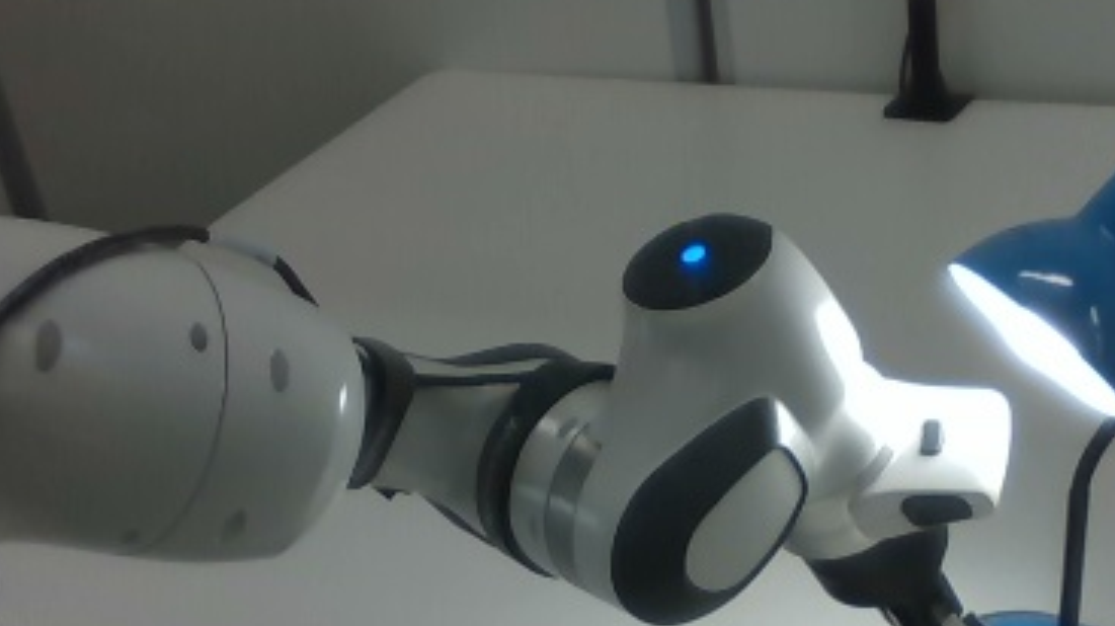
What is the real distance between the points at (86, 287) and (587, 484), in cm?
26.4
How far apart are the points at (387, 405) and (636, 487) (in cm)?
11.6
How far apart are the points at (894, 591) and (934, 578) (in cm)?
2.3
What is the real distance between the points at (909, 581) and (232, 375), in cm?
42.0
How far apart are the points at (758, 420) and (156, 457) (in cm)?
28.4
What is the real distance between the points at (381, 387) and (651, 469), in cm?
12.3
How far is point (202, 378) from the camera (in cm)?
60.4
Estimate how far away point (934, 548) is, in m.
0.93
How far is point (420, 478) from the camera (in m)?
0.84
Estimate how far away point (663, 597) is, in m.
0.79
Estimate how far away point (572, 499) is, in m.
0.80
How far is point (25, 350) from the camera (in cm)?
56.6
